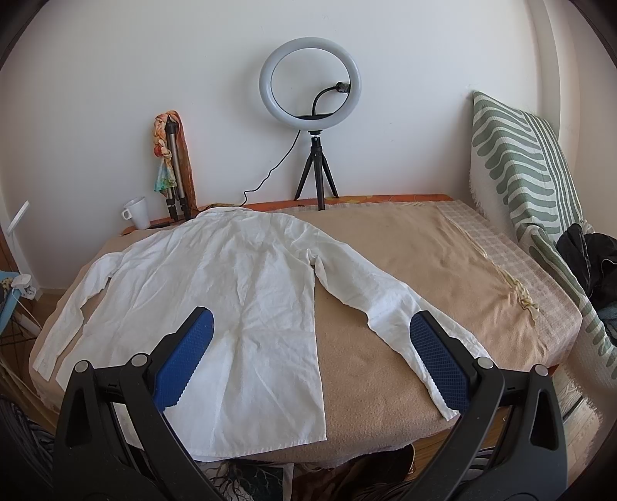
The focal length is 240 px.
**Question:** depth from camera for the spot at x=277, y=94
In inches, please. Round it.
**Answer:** Approximately 22 in.

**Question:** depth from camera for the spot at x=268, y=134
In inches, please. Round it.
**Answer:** Approximately 24 in.

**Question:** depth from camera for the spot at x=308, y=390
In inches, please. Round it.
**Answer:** Approximately 9 in.

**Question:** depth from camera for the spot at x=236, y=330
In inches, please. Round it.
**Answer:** Approximately 12 in.

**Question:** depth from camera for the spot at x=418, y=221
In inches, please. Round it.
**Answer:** Approximately 22 in.

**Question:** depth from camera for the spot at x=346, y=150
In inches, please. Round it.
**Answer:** Approximately 26 in.

